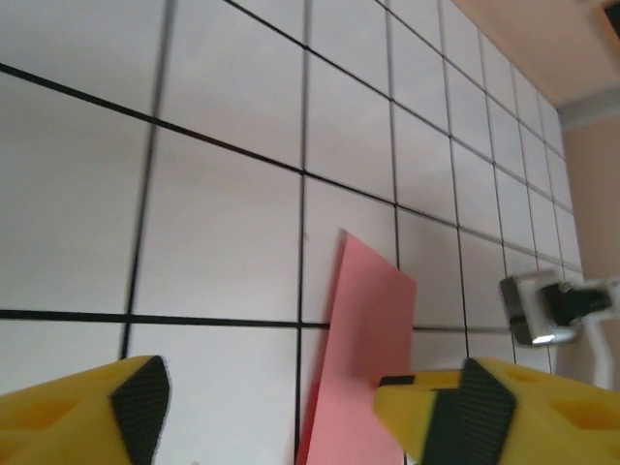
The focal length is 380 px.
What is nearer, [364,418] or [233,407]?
[233,407]

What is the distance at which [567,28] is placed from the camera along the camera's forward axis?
21.95 inches

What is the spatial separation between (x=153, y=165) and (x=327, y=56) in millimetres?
175

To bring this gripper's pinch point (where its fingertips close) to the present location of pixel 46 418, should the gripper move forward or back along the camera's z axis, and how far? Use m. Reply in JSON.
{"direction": "back", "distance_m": 0.022}

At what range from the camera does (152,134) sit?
0.195 metres

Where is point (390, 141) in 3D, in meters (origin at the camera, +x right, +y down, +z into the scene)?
(0.072, -0.081, 0.332)

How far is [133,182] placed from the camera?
185 millimetres

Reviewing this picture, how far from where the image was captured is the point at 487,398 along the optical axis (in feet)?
0.262

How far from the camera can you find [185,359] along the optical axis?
7.33 inches

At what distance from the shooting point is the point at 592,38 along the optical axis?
57.9 centimetres

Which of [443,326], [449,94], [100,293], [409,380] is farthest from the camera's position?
[449,94]

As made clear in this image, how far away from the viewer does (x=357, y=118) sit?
309 millimetres

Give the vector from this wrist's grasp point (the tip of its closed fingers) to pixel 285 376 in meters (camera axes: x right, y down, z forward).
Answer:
(-0.015, 0.048, 0.127)

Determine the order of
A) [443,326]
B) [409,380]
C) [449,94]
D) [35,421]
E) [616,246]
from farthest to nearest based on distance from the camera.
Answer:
1. [616,246]
2. [449,94]
3. [443,326]
4. [409,380]
5. [35,421]

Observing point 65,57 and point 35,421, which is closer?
point 35,421

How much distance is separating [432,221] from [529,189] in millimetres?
273

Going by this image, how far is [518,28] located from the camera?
552mm

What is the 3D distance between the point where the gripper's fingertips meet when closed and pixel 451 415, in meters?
0.120

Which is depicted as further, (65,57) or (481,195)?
(481,195)

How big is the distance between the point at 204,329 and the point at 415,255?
0.197 metres

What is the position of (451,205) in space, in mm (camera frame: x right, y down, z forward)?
(144, -29, 383)

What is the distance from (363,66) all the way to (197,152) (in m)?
0.187

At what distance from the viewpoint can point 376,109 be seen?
0.327 metres

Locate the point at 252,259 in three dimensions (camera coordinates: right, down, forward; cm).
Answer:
(-3.2, 1.4, 22.1)

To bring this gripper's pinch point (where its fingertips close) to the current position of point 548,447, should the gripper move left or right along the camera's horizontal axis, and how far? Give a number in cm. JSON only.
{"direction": "right", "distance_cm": 3.7}

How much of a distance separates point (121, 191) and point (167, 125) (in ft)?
0.149

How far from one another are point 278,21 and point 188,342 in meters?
0.222
